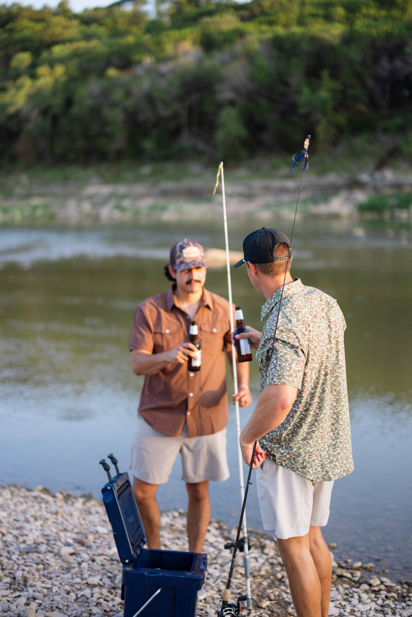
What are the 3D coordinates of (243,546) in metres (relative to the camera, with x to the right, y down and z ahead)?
(0.22, 1.39, 3.45)

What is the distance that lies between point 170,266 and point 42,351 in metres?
5.96

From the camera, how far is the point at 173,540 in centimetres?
413

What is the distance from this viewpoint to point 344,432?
2.71 m

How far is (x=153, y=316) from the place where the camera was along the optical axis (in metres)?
3.86

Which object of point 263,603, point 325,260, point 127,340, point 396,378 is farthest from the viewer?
point 325,260

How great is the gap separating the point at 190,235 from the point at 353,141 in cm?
2955

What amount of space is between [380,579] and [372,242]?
19.0 m

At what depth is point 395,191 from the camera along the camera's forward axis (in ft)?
121

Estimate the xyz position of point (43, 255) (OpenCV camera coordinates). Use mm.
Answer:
(-5784, -1885, 20938)

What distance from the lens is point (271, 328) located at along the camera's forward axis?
2520mm

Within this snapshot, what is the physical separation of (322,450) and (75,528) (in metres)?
2.35

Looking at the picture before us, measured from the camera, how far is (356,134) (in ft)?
169

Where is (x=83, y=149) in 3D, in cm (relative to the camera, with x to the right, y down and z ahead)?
(-1387, -1800, 6681)

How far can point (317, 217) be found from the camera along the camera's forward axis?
32.9 m

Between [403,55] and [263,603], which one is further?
[403,55]

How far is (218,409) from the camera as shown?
3832 millimetres

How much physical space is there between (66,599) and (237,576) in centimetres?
104

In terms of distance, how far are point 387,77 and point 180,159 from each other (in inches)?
794

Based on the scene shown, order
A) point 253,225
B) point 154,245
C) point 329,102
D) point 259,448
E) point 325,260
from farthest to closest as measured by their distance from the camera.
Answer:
point 329,102, point 253,225, point 154,245, point 325,260, point 259,448

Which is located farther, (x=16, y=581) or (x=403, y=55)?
(x=403, y=55)

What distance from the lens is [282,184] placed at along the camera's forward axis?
132ft

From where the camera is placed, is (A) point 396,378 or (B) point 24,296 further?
(B) point 24,296
